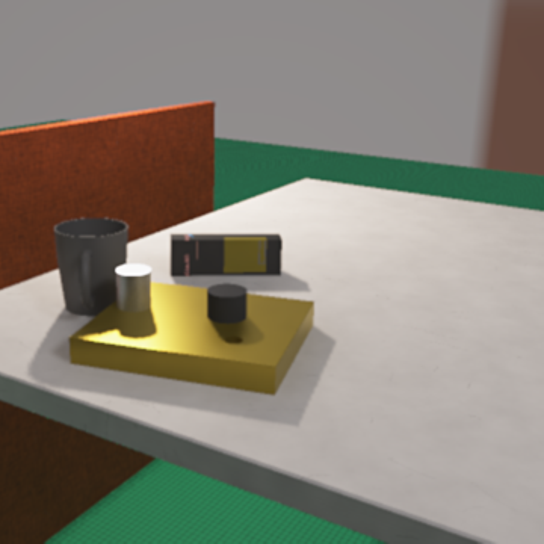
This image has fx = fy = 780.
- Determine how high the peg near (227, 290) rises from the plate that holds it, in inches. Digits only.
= 1.1
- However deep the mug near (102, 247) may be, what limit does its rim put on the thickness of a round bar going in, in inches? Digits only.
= 3.0
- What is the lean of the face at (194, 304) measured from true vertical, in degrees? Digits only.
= 90
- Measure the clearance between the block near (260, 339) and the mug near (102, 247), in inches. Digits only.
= 0.5
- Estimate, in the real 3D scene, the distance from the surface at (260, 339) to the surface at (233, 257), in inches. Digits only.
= 10.4
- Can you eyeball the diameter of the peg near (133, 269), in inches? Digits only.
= 1.4
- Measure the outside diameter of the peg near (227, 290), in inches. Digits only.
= 1.6
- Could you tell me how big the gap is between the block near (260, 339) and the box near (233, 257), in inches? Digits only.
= 3.9
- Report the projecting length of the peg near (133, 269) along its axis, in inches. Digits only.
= 1.5
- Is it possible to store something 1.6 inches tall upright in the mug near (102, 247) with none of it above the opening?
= yes
